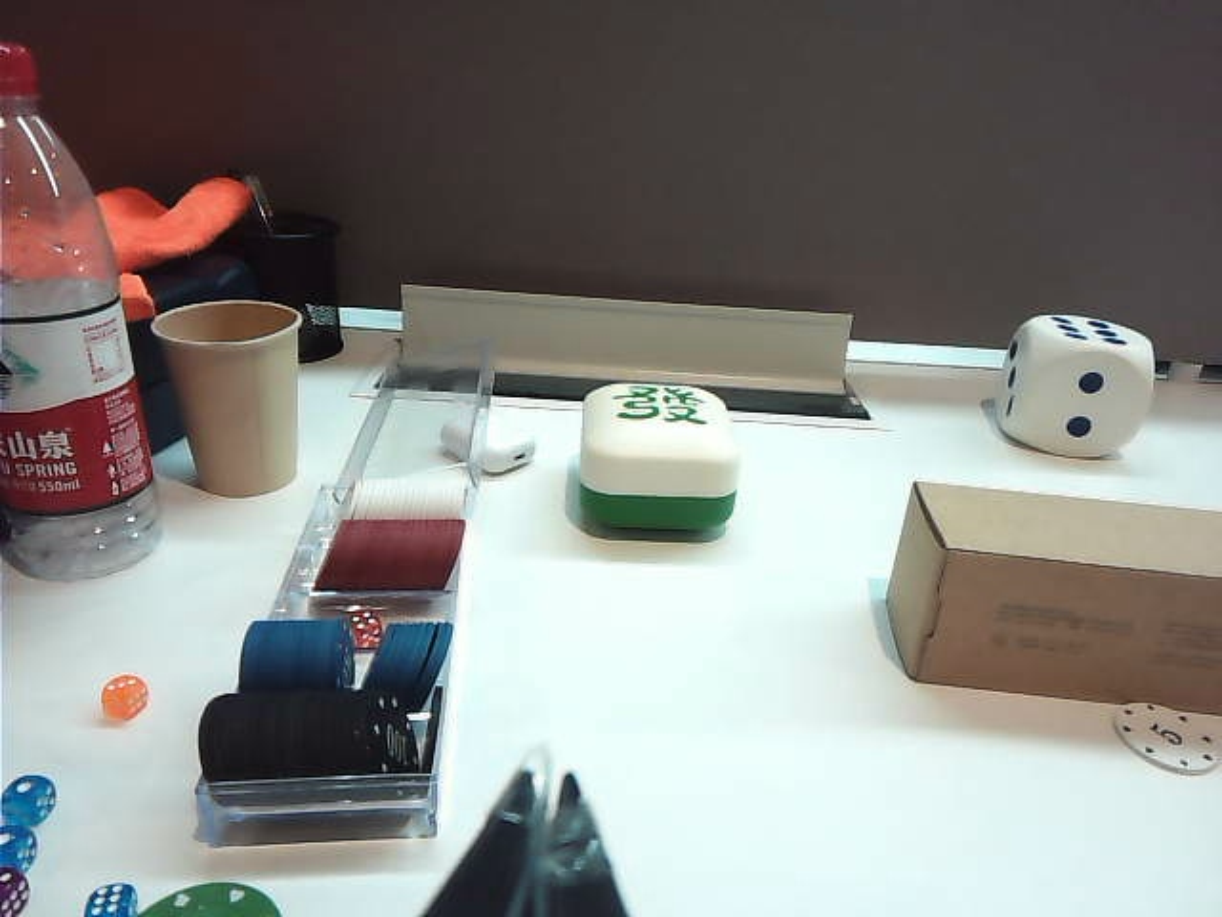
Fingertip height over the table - 16.9 cm
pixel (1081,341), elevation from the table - 7.9 cm
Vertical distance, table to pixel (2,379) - 10.1 cm
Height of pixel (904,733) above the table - 0.0 cm
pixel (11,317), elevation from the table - 12.8 cm
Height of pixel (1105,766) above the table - 0.0 cm
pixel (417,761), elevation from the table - 2.7 cm
